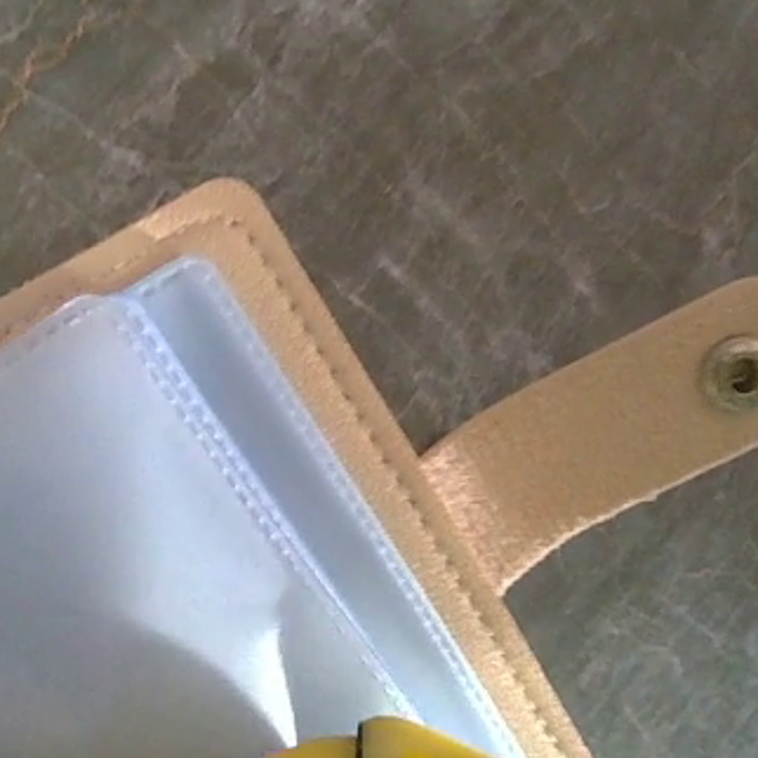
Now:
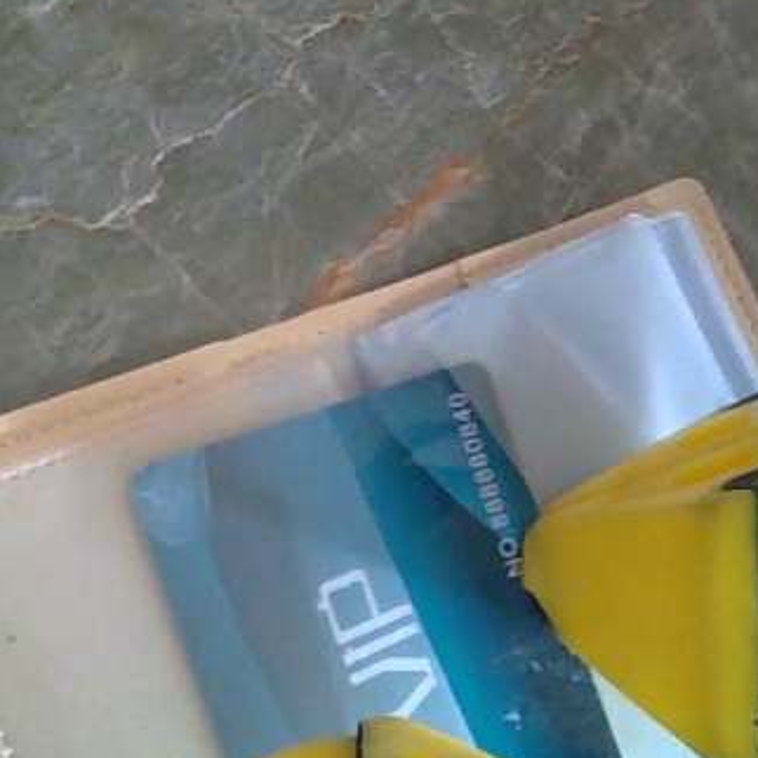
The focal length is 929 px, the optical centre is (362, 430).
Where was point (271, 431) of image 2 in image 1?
out of view
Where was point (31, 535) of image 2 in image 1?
out of view
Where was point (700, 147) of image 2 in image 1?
[392, 90]
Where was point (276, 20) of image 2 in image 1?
out of view
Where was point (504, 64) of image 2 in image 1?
out of view
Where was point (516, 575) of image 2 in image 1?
out of view
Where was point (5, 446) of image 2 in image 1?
out of view
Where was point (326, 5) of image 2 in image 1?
out of view
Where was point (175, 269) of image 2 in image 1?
out of view
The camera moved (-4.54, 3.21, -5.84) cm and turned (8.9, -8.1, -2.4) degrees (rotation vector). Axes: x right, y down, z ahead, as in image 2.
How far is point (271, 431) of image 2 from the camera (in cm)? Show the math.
In image 1: out of view, so can't triangulate
Depth by eye: about 12.5 cm
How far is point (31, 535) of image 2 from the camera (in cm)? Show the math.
In image 1: out of view, so can't triangulate
Depth by eye: about 11.1 cm
